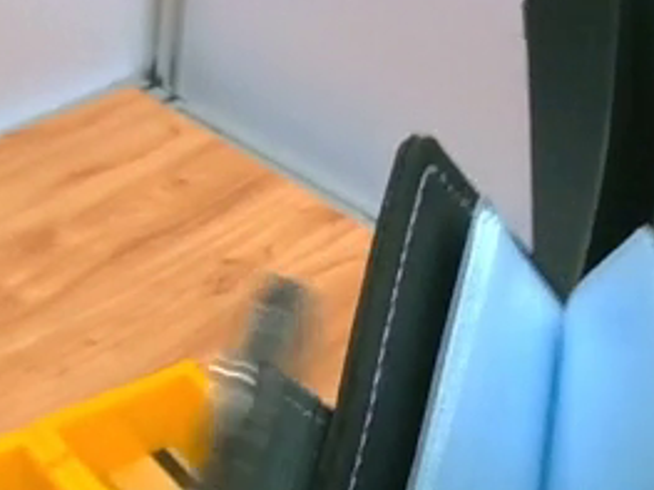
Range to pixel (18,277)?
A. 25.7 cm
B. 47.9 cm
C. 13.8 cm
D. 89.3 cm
D. 89.3 cm

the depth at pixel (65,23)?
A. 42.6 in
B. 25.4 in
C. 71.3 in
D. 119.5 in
A. 42.6 in

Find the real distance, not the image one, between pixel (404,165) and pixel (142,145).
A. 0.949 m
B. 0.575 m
A. 0.949 m

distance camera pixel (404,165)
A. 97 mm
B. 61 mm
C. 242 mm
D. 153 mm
D. 153 mm

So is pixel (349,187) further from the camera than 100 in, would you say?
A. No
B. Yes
A. No

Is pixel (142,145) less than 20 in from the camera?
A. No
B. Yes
A. No

